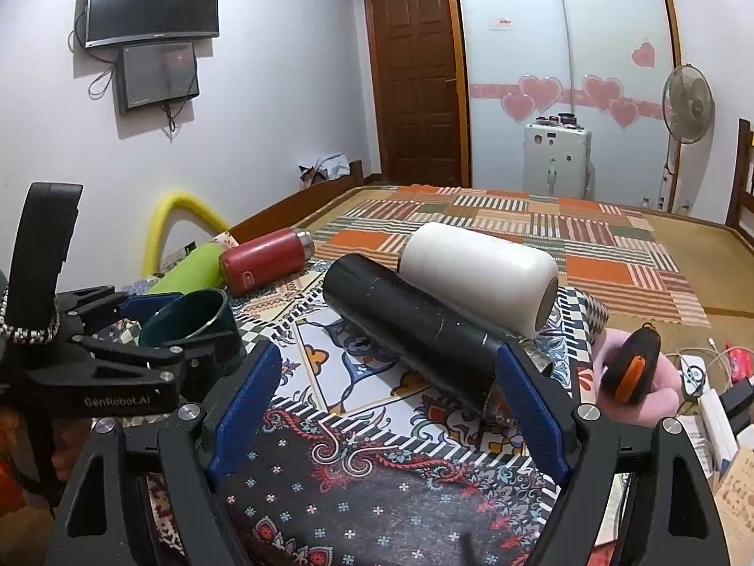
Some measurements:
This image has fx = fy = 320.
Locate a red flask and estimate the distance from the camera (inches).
(266, 260), 15.3 inches
